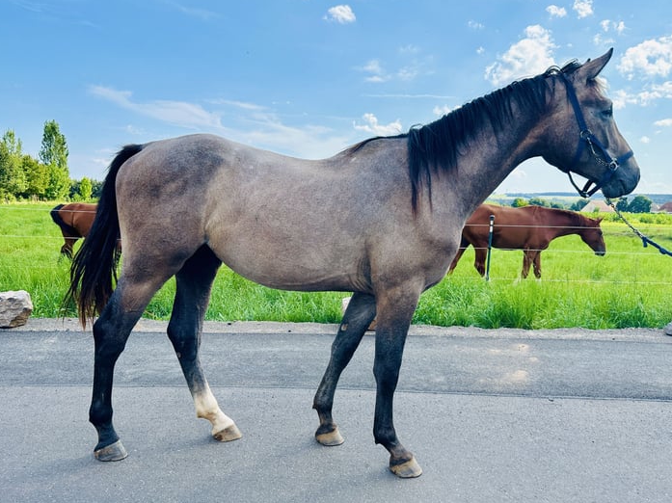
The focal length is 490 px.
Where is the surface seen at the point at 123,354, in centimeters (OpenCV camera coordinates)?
(-186, 90, 423)

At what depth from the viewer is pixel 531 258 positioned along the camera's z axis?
10.1 m

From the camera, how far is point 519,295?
592cm

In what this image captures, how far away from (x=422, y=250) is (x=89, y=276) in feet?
6.41

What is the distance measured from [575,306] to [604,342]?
1048mm

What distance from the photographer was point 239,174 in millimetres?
2551

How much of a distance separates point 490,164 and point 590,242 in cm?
981

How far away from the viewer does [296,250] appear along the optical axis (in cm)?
244

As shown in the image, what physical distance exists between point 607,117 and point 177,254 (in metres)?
2.39

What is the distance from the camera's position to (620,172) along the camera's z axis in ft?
8.57

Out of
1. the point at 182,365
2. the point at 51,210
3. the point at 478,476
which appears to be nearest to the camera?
the point at 478,476

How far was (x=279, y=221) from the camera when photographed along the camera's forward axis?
2453 mm

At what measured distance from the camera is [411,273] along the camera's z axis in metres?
2.41

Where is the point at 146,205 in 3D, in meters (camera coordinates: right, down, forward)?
(-1.00, -0.24, 2.56)

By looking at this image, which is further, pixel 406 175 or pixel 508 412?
pixel 508 412

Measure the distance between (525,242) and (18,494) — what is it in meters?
10.0

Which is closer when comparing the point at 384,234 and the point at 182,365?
the point at 384,234

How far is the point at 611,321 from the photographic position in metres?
5.82

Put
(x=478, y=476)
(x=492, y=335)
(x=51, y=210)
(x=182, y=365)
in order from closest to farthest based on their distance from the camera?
1. (x=478, y=476)
2. (x=182, y=365)
3. (x=492, y=335)
4. (x=51, y=210)

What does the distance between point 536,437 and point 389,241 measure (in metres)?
1.52

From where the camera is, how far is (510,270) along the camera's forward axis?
11.2 metres

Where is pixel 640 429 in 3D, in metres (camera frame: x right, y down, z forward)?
(1.87, 1.09, 2.99)

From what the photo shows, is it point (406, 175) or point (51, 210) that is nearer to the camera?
point (406, 175)
